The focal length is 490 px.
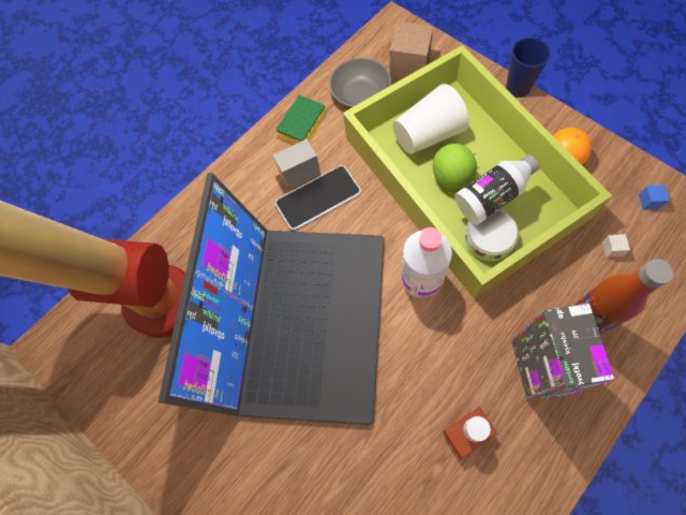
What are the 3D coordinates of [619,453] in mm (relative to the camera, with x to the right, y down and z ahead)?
(723, 512, 1253)

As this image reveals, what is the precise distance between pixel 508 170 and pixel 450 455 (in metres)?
0.44

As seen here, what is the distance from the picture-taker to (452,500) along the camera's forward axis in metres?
0.68

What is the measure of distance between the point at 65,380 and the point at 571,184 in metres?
0.87

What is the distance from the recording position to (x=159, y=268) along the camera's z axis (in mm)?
698

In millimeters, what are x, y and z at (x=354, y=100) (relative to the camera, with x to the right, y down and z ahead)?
(23, -302, 949)

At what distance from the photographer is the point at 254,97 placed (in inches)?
70.03

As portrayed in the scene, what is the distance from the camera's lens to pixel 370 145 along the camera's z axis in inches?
32.45

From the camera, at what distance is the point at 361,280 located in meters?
0.80

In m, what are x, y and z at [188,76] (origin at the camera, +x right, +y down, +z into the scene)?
(-0.563, -0.660, 1.836)

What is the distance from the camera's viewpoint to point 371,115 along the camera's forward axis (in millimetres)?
884

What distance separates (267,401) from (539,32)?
1.71m

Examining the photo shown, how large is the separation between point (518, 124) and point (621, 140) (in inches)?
8.03

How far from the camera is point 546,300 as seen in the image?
0.78 metres

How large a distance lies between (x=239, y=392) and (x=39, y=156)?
1.45 m

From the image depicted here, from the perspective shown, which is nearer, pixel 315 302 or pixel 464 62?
pixel 315 302

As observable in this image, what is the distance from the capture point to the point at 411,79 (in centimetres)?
86.9

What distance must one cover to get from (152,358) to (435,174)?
1.800 feet

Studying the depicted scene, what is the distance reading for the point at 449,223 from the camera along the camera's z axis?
0.84m
